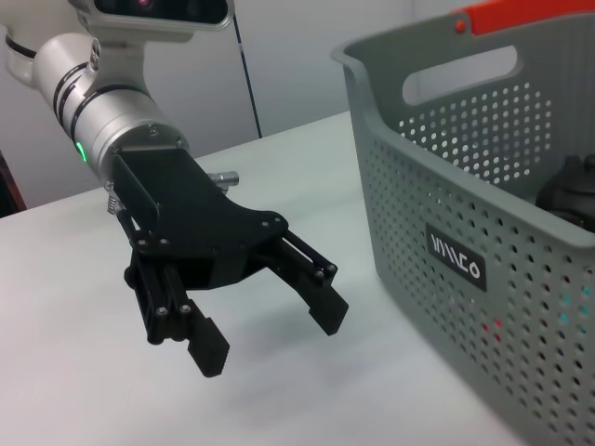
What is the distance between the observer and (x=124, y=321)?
0.51 m

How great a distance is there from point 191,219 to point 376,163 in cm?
14.2

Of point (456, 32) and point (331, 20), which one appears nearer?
point (456, 32)

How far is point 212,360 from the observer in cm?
27.7

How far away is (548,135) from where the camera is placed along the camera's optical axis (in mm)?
522

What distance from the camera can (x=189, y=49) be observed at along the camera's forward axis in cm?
86.6

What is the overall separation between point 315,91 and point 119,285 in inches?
20.37

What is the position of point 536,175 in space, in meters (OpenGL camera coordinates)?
(0.222, 0.049, -0.541)

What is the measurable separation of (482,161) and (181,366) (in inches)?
12.59

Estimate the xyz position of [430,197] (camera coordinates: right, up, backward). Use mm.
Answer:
(74, 17, -326)

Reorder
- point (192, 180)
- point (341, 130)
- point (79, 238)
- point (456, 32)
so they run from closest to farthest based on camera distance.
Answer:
point (192, 180) < point (456, 32) < point (79, 238) < point (341, 130)

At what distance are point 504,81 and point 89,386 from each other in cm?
42.4

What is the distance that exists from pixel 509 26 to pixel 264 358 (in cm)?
33.5

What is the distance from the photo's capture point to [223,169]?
2.583 feet

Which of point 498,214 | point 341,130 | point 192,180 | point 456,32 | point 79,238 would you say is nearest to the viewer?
point 498,214

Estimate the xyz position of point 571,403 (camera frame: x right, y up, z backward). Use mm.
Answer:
(125, -83, -266)

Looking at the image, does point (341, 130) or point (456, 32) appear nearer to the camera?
point (456, 32)

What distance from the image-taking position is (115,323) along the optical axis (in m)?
0.51

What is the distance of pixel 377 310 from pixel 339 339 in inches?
1.71

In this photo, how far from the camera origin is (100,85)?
389 millimetres

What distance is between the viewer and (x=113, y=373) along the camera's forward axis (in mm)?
451

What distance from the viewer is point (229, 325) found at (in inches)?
18.70
